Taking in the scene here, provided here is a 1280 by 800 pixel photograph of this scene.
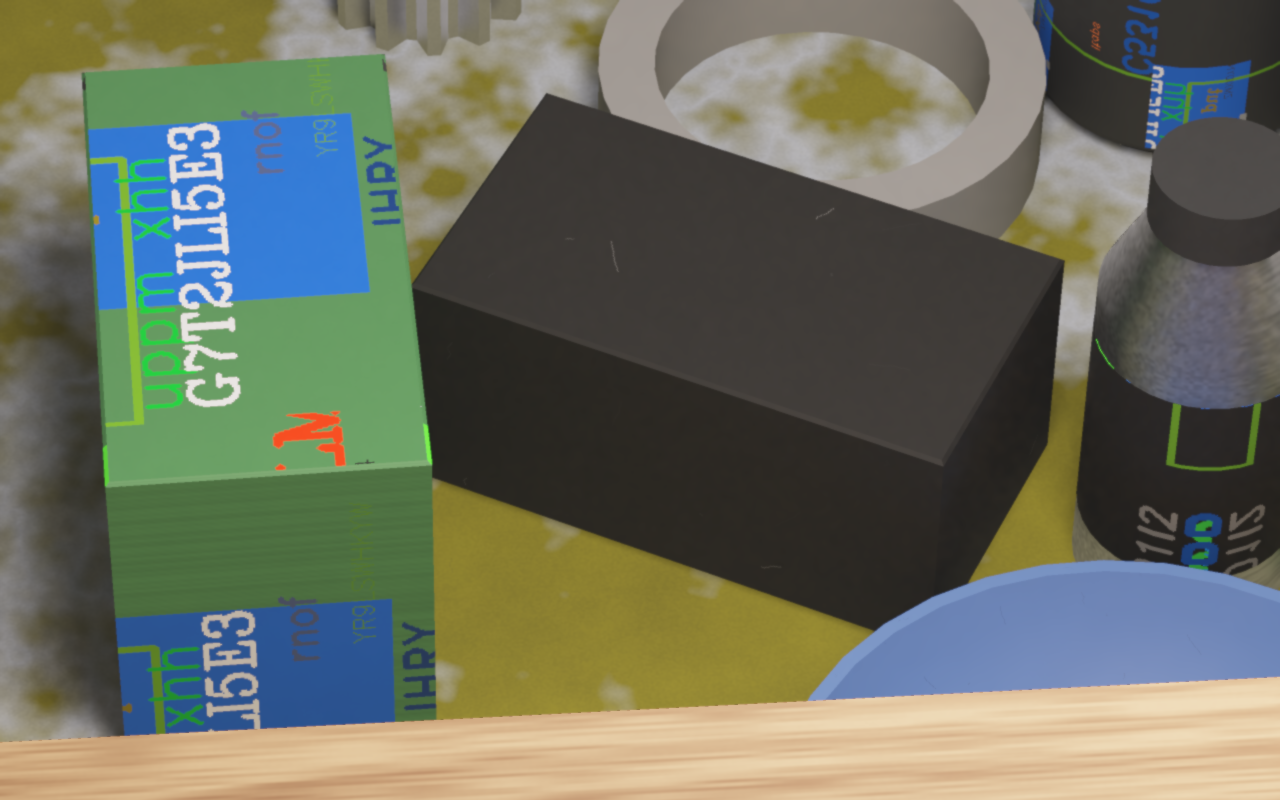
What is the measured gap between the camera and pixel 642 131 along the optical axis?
1213 millimetres

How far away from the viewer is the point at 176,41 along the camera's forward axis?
1.316m

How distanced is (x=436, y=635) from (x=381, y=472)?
0.084 meters

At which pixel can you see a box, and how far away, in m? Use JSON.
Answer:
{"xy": [735, 364], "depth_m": 1.164}

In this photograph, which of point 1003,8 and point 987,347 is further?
point 1003,8

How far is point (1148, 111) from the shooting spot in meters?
1.280

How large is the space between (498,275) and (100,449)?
104 millimetres

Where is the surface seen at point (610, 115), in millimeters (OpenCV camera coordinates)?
(-6, -61, 1216)

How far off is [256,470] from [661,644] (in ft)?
0.386

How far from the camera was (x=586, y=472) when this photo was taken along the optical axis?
1195mm

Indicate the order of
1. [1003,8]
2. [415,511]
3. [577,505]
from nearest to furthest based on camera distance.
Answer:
[415,511] < [577,505] < [1003,8]

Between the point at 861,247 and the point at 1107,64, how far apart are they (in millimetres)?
114

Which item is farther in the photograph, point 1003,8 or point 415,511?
point 1003,8

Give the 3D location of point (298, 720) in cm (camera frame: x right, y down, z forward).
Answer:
(-7.0, 6.6, 116.1)

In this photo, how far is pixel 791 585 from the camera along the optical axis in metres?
1.190

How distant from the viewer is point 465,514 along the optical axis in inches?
47.70

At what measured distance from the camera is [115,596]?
112.8 centimetres

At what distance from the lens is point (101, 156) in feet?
3.841
